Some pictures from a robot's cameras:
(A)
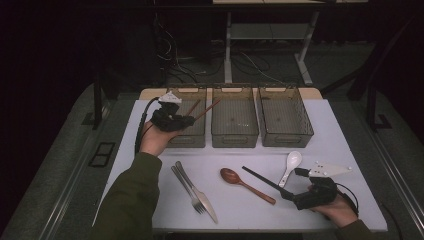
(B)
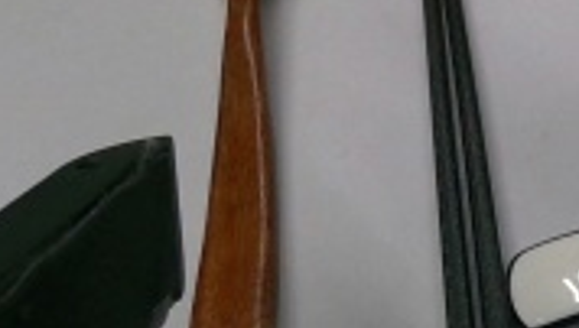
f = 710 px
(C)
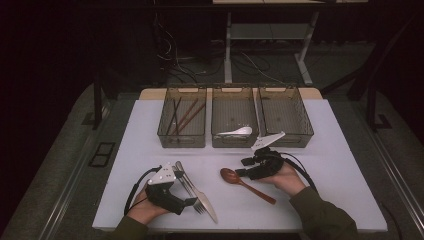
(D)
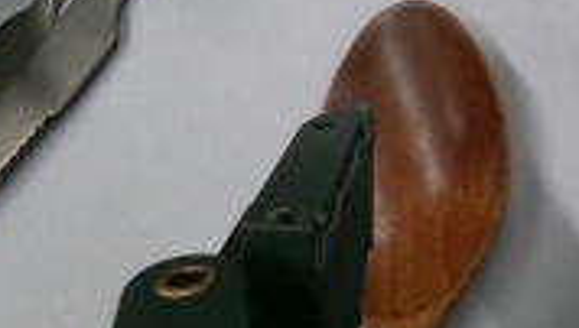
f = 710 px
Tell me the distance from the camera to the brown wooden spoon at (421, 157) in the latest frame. 13.4 centimeters.
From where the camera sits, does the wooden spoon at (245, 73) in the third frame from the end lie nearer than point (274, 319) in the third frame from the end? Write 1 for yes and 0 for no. 0
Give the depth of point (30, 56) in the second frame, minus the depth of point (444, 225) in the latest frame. 9.0 centimeters.
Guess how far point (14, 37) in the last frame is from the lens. 21.8 centimeters.
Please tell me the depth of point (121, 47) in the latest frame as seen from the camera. 20.5 centimeters.
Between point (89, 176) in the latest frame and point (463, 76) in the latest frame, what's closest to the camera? Point (463, 76) in the latest frame.
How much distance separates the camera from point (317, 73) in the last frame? 17.5 centimeters.
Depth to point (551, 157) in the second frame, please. 14.7 centimeters.
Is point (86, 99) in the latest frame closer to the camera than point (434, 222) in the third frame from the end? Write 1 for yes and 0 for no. 0
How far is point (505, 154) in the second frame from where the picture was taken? 15.2 centimeters.
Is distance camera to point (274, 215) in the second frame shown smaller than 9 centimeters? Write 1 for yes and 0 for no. 0
